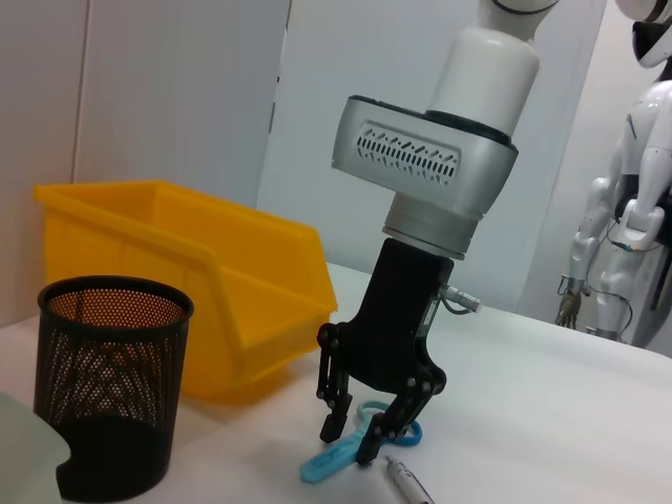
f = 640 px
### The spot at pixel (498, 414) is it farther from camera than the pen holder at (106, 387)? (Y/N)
Y

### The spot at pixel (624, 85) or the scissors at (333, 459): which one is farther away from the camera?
the spot at pixel (624, 85)

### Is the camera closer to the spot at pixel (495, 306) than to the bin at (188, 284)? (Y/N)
N

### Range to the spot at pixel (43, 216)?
54.6 cm

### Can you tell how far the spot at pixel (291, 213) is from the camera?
94.2 cm

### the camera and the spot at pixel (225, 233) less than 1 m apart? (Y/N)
Y

